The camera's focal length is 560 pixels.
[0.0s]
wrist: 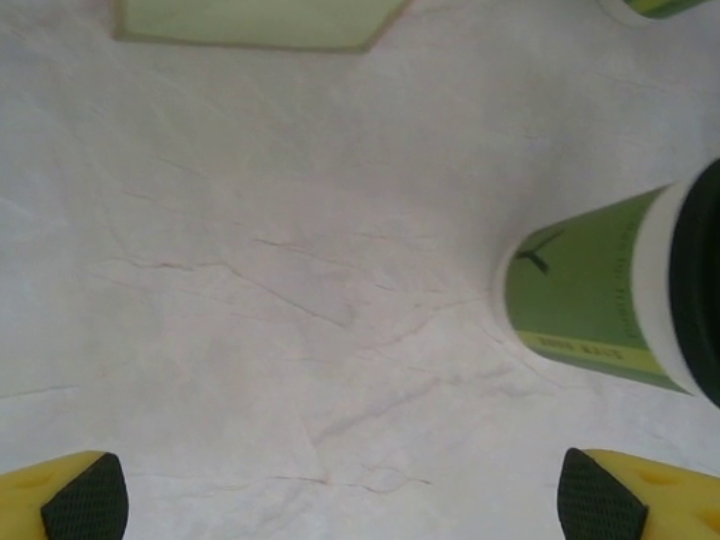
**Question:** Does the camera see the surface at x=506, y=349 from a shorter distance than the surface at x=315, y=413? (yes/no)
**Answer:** No.

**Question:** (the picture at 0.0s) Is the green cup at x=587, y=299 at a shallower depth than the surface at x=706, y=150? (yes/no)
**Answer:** Yes.

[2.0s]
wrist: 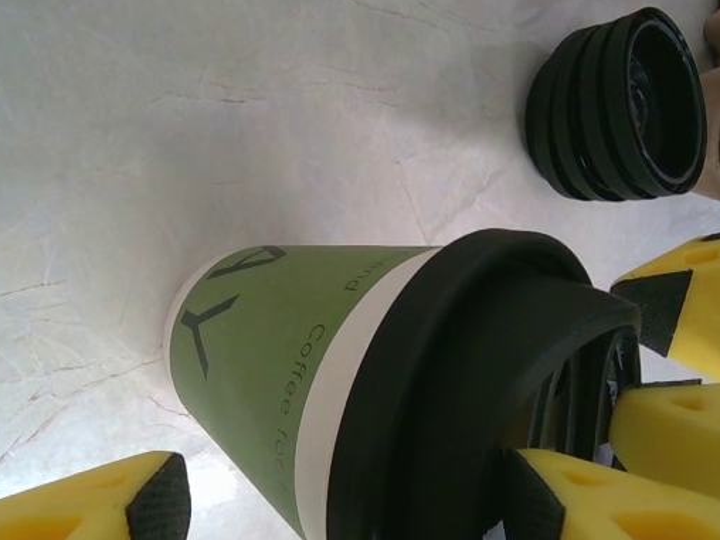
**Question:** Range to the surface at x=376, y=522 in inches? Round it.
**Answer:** Approximately 3in.

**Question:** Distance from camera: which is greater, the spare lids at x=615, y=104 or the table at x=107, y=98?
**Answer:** The spare lids.

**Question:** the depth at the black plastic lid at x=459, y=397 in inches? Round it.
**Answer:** Approximately 3in.

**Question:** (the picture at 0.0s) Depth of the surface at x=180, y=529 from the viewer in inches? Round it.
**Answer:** Approximately 8in.

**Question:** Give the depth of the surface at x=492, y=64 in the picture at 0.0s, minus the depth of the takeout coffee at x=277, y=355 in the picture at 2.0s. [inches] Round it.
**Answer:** 7in.

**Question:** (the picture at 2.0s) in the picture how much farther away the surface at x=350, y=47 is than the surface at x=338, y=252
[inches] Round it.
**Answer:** Approximately 3in.

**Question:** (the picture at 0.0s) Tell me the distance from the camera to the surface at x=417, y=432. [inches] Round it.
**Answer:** Approximately 10in.

